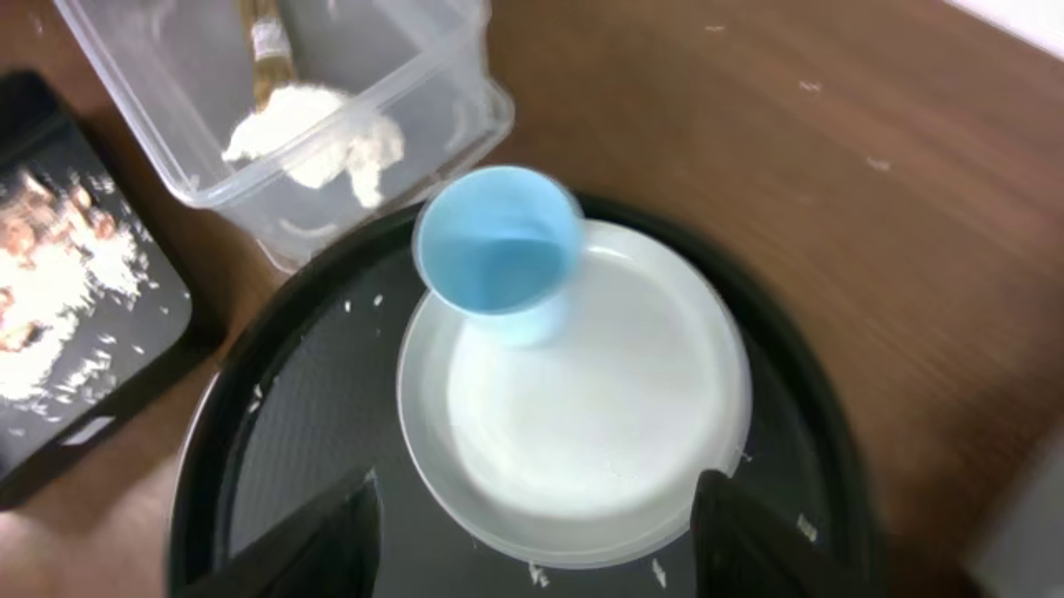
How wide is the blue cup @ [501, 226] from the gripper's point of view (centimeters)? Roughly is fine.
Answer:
Around 8cm, I'd say.
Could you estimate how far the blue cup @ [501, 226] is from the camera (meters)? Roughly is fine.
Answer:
Its depth is about 0.29m.
